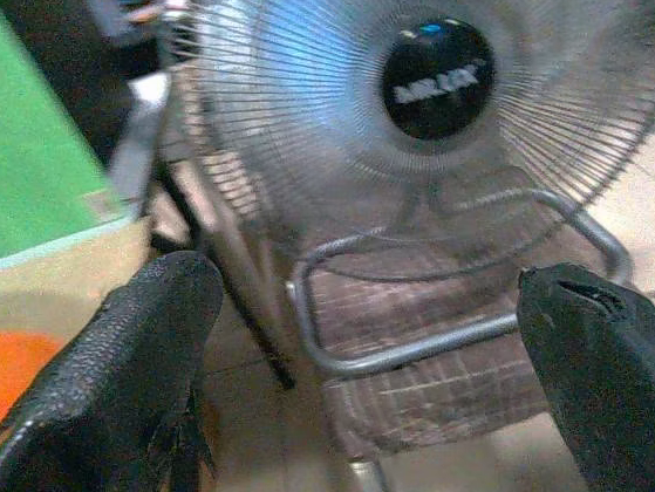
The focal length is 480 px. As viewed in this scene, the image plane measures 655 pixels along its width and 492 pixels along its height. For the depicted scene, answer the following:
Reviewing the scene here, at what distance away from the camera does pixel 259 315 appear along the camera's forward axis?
0.843 metres

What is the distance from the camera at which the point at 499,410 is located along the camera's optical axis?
50.2 cm

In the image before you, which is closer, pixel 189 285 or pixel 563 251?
pixel 189 285

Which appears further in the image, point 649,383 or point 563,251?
point 563,251

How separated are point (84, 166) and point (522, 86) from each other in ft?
1.066

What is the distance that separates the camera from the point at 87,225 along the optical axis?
35.4 cm

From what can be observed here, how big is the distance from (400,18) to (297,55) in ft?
0.254

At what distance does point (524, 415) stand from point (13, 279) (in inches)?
19.49

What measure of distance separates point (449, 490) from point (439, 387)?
1.272ft

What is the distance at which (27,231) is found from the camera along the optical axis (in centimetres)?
34.5

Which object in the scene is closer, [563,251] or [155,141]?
[155,141]

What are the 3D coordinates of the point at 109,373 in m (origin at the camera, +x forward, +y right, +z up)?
(0.060, -0.028, -0.016)

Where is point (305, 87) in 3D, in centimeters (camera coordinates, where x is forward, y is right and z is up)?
(35.4, -1.7, 11.9)

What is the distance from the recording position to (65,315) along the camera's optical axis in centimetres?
29.4

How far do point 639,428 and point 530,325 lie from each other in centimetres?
3.2

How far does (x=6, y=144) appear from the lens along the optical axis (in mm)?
300

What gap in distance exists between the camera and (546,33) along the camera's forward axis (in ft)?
1.118

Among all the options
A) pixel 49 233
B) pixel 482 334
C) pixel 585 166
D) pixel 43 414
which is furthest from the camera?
pixel 482 334

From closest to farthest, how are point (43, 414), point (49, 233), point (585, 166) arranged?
point (43, 414), point (49, 233), point (585, 166)

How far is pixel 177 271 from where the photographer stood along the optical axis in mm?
82

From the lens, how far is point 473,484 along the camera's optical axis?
780 mm

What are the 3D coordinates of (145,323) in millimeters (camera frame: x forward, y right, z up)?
(68, -26, -11)
